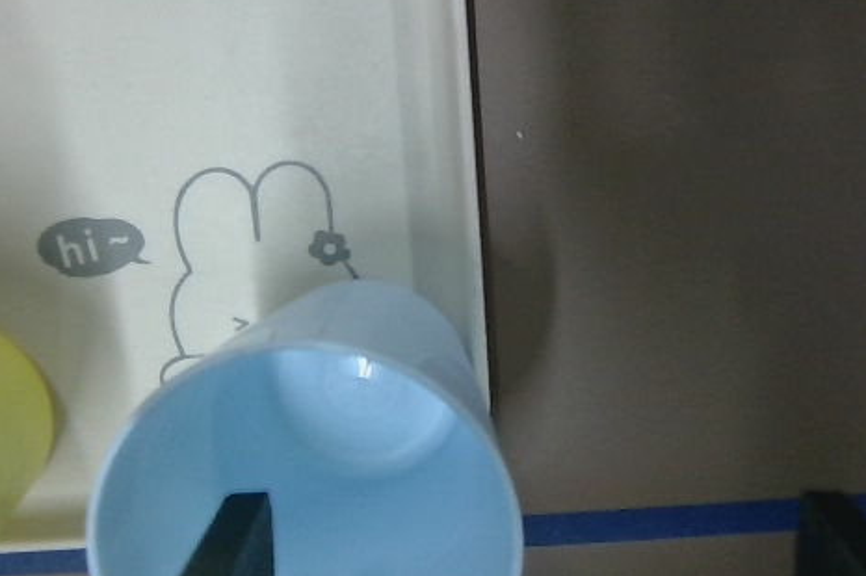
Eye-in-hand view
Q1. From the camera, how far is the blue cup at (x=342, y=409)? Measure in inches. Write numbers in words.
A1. Eight inches.

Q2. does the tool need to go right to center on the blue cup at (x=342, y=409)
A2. No.

